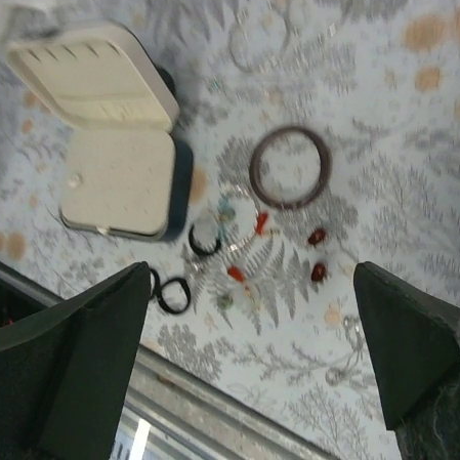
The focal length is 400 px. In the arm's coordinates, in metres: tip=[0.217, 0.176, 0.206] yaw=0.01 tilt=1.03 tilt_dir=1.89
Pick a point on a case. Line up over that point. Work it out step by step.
Case: pixel (126, 183)
Going straight down, the gripper lands at: (368, 258)
Error right in the image ≈ -0.233 m
Error up in the image ≈ 0.075 m
Image right, in the arm's axes = (cos(yaw), sin(yaw)) = (cos(0.01), sin(0.01)) = (1.000, 0.010)
Image up, in the arm's axes = (-sin(yaw), cos(yaw)) = (-0.010, 1.000)
Move = error right · image right + error up · image up = -0.233 · (1.000, 0.010) + 0.075 · (-0.010, 1.000) = (-0.234, 0.073) m
Goal = tip + move = (0.217, 0.176) + (-0.234, 0.073) = (-0.017, 0.249) m
Length of the move = √((-0.234)² + 0.073²) = 0.245 m
Lined up before the move (within 0.02 m)? 0.245 ≥ 0.02, so no
